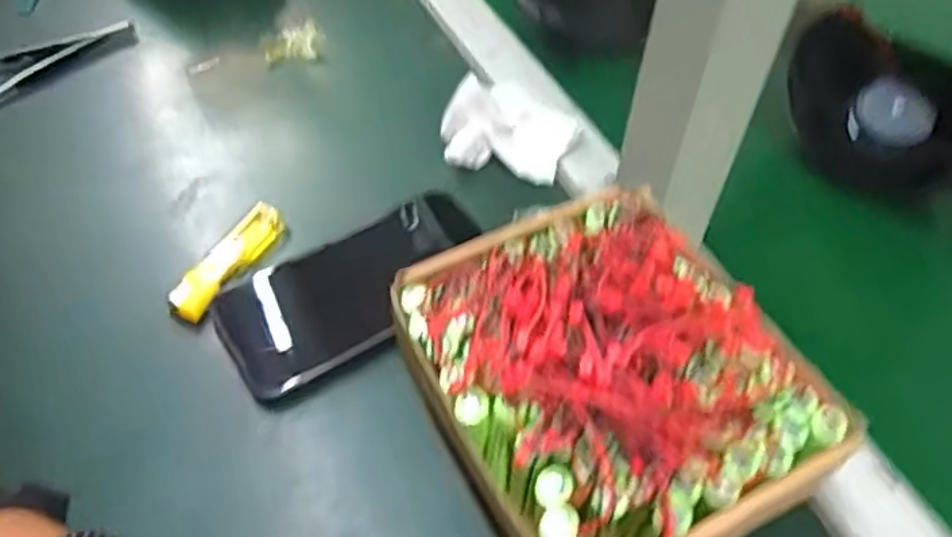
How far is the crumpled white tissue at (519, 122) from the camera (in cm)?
46.0
